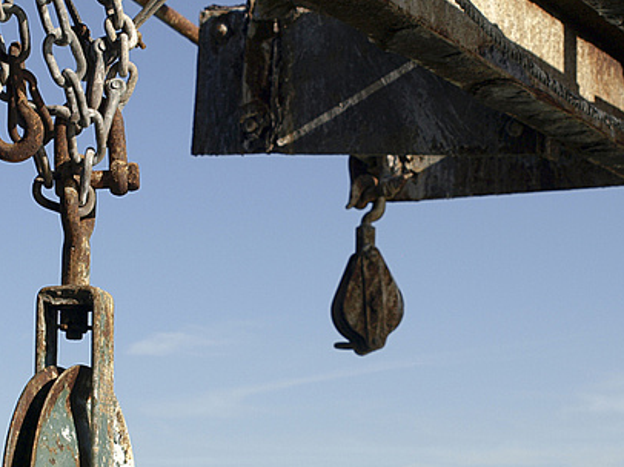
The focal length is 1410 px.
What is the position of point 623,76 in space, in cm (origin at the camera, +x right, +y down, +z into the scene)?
(138, -70, 639)

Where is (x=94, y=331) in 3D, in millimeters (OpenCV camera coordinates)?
(-445, 200, 2874)

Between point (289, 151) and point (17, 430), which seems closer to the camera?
point (17, 430)

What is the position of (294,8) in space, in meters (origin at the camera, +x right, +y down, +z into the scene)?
(-0.08, -0.96, 6.05)

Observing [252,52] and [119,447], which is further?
[252,52]

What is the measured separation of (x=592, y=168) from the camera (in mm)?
7058

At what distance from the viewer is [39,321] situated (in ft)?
9.35

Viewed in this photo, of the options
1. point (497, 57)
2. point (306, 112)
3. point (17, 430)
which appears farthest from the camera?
point (306, 112)

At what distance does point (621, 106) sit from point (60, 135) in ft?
12.9

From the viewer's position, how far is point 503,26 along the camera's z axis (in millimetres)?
5374

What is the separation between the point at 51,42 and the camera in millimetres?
2921

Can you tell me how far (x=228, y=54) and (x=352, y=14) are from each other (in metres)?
1.77

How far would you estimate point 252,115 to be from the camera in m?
6.28

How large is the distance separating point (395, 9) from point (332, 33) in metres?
1.64

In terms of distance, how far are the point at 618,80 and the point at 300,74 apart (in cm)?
141

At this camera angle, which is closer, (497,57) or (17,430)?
(17,430)

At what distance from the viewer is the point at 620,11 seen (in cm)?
540

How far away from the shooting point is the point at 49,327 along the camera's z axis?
2.88 m

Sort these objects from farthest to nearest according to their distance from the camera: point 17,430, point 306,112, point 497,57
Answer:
point 306,112, point 497,57, point 17,430

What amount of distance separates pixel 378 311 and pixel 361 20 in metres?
3.36

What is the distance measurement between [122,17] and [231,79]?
10.8 ft

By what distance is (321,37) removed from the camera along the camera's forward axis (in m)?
6.21

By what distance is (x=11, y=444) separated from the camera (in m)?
2.68
